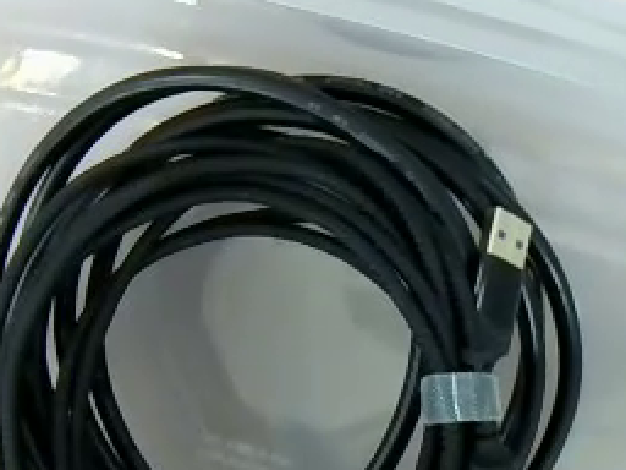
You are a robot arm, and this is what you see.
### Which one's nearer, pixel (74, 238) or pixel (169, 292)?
I'd say pixel (74, 238).

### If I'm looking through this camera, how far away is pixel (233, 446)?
About 0.271 m.

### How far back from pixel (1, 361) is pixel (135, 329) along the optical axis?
Roughly 0.048 m farther from the camera.

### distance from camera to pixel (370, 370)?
Estimated at 0.260 m.

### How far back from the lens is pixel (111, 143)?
The depth is 0.261 m.

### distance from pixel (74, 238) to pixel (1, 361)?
Just about 0.041 m.

